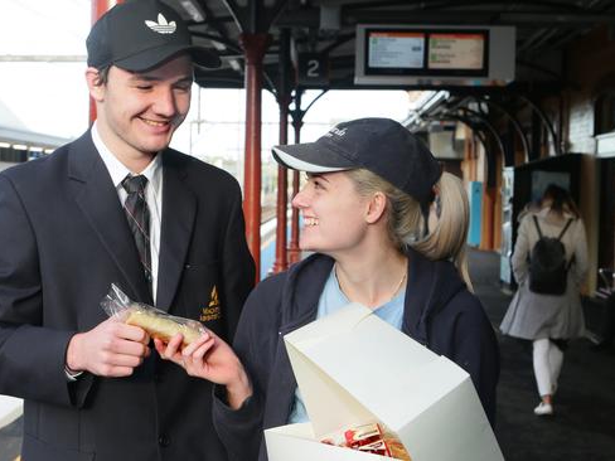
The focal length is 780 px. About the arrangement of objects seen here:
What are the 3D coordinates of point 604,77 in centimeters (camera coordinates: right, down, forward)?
(467, -241, 1239)

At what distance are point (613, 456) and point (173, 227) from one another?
451cm

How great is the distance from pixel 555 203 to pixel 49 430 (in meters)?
5.20

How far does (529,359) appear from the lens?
841 cm

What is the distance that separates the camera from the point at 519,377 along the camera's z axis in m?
7.66

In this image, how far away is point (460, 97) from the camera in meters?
17.1

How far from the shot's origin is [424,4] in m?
10.7

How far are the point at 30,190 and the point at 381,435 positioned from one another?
1067mm

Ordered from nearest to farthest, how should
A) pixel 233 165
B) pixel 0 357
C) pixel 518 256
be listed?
pixel 0 357 < pixel 518 256 < pixel 233 165

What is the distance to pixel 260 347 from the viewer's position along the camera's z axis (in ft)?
6.19

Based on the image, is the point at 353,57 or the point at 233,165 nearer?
the point at 353,57

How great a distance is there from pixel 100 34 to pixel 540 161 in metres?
11.8

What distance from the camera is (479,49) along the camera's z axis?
29.6 feet

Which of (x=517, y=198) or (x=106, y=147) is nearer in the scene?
(x=106, y=147)

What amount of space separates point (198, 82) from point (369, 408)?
47.9 ft

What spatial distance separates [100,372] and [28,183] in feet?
1.77

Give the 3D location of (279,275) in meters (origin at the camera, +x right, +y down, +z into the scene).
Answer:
(-0.07, 0.11, 1.94)

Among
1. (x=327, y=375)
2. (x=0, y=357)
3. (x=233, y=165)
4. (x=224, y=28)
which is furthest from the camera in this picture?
(x=233, y=165)

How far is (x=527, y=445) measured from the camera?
5.58 meters

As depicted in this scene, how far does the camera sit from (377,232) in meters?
1.92

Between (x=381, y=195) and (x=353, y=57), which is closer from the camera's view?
(x=381, y=195)

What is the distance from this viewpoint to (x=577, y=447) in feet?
18.3

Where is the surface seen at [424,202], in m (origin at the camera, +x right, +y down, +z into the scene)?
(0.29, -0.07, 1.97)
